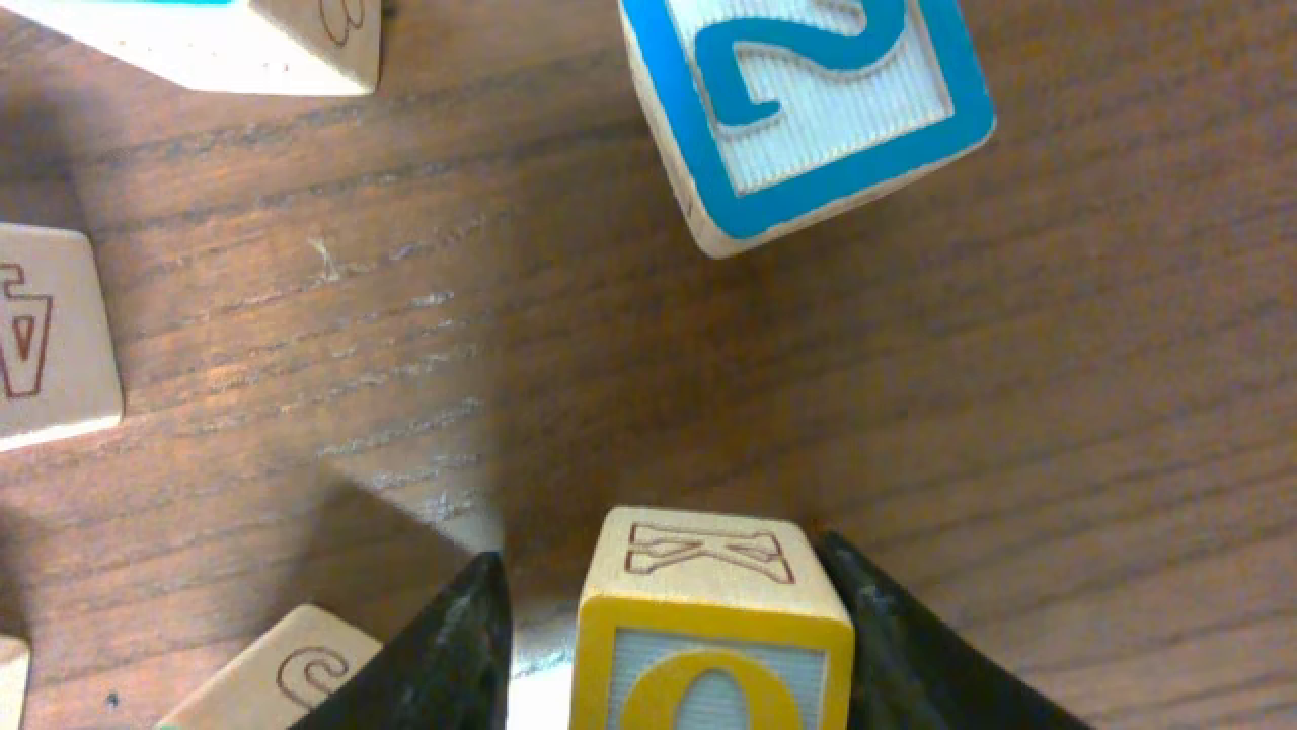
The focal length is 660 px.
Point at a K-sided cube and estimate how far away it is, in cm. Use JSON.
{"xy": [714, 621], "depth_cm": 7.2}
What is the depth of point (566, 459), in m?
0.10
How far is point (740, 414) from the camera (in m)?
0.10
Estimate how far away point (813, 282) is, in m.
0.10
